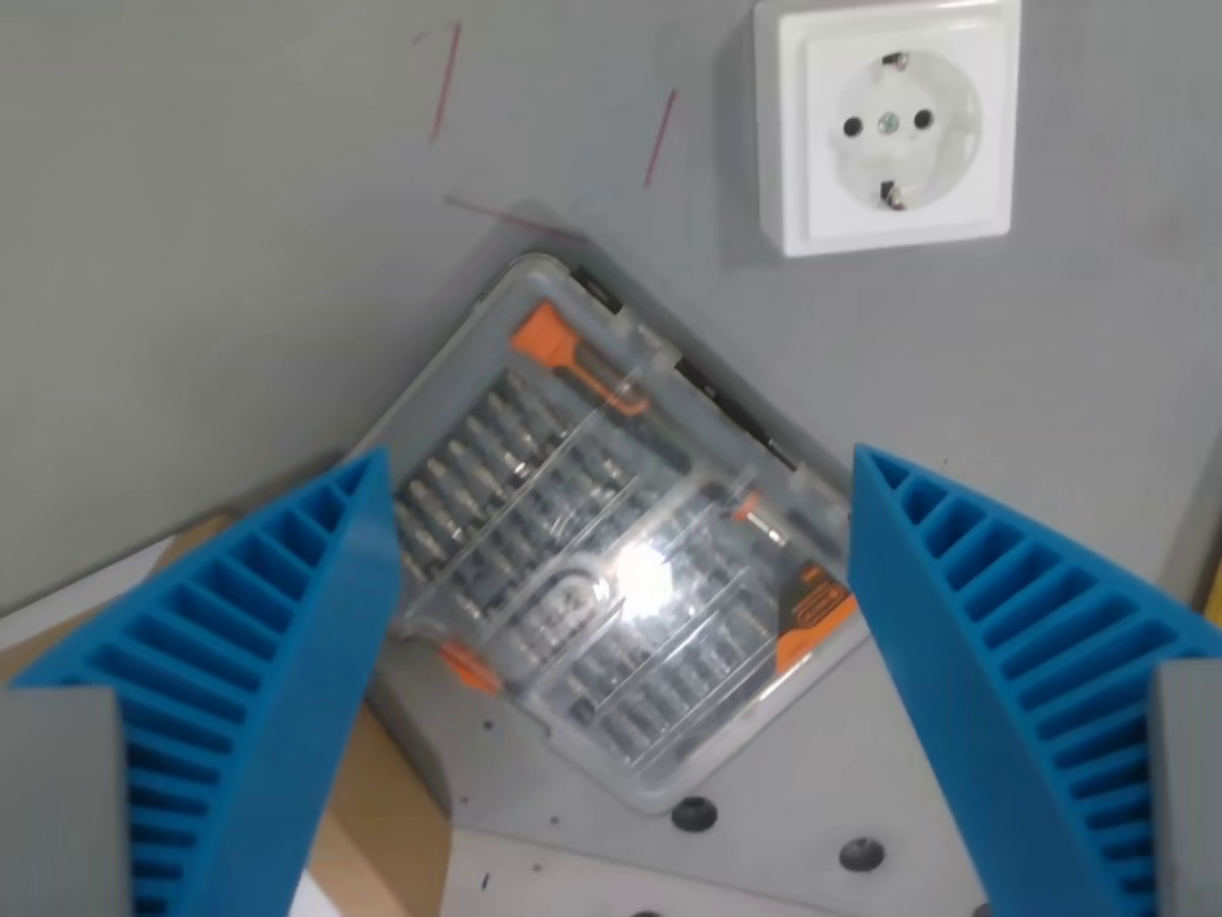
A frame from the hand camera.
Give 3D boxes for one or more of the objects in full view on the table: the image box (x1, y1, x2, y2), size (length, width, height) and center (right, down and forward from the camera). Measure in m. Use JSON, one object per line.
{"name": "clear plastic screwdriver bit case", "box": [363, 256, 863, 812], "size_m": [0.168, 0.133, 0.026], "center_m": [-0.003, 0.031, 0.391]}

